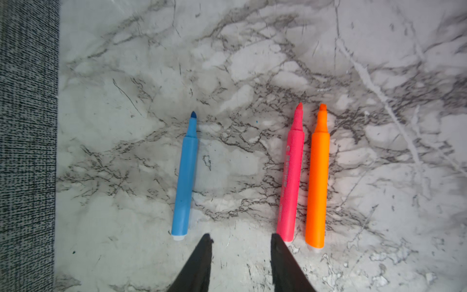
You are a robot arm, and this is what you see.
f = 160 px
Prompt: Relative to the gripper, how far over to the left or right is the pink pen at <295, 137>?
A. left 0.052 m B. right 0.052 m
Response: B

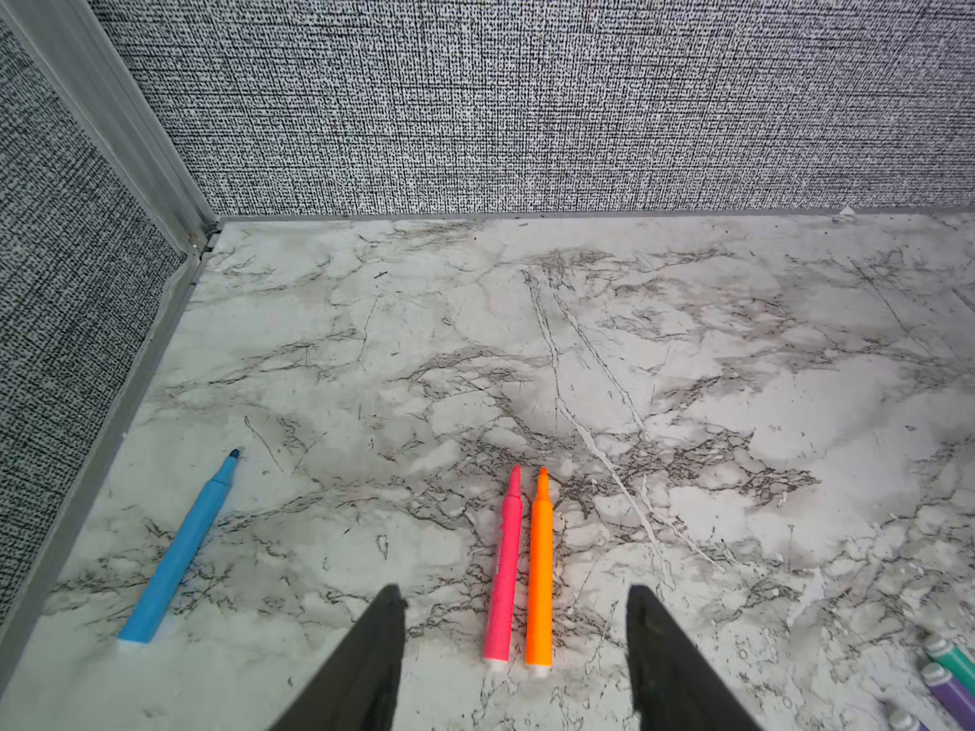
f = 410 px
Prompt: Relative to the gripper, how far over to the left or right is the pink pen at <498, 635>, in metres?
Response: left 0.007 m

